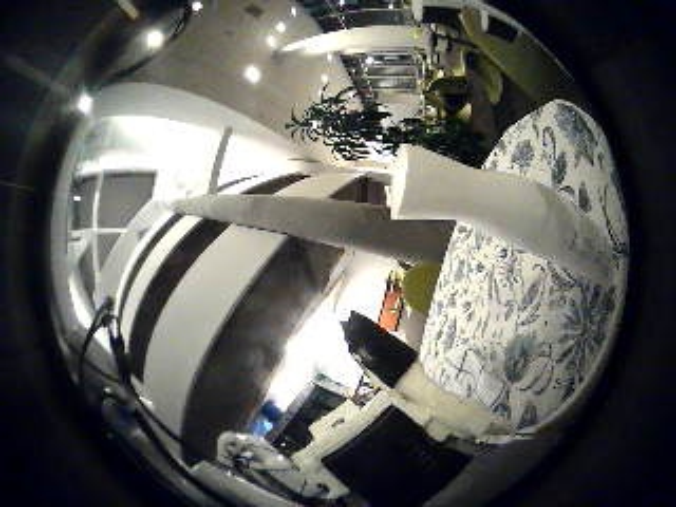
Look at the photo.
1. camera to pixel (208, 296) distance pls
Depth: 1644 millimeters.
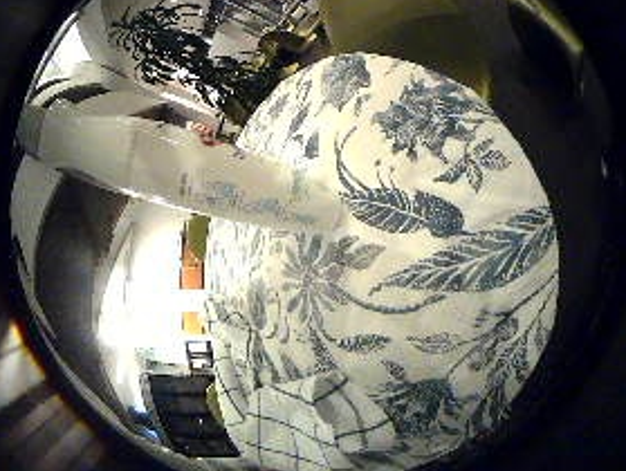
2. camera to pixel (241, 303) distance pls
Depth: 314 millimeters.
